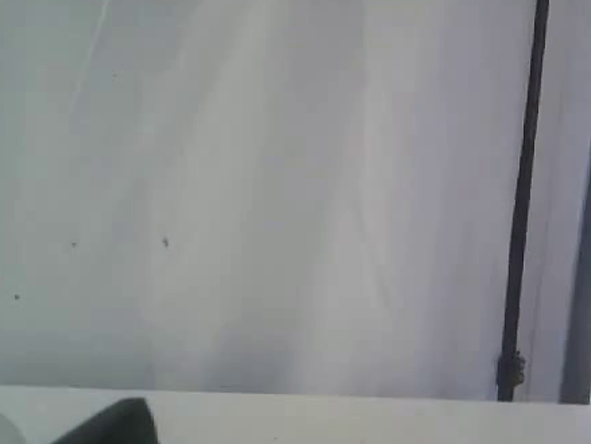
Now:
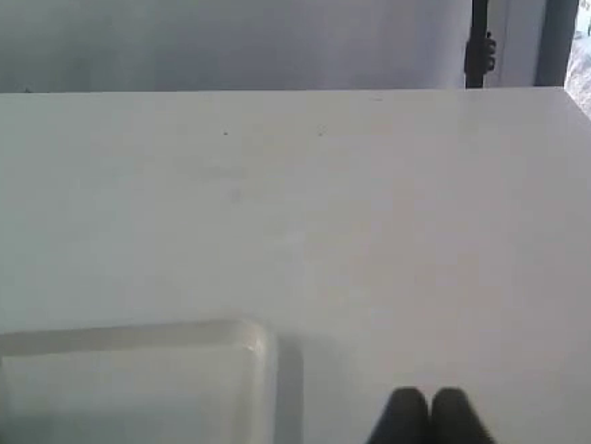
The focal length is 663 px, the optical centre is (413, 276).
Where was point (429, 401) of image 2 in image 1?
on the gripper
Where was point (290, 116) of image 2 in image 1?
[333, 423]
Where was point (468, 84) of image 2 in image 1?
[500, 396]
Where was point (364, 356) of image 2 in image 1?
out of view
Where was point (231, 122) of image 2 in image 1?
[279, 426]
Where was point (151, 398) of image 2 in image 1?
out of view
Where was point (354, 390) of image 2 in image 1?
out of view
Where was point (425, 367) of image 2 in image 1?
out of view
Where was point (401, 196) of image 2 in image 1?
out of view
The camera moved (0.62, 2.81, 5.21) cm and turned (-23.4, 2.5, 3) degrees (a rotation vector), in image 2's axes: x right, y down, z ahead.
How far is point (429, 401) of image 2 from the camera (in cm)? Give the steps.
Same point in image 1: it moves with the camera, so can't triangulate
Estimated depth ≈ 11.0 cm
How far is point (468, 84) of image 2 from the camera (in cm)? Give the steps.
Same point in image 1: (500, 396)
Lens distortion: small
Without the rotation = (500, 396) rotated by (23.4, -2.5, -3) degrees = (470, 117)
Disparity in y = 117 - 84 = 33 px
Pixels from centre = 117 - 276 = -159 px
Depth = (focal length × move down - pixels from centre × move ahead) / disparity = (663 × 2.81 - (-159) × 5.21) / 33 = (1863.03 - (-828.39)) / 33 = 2691.42 / 33 = 81.6 cm
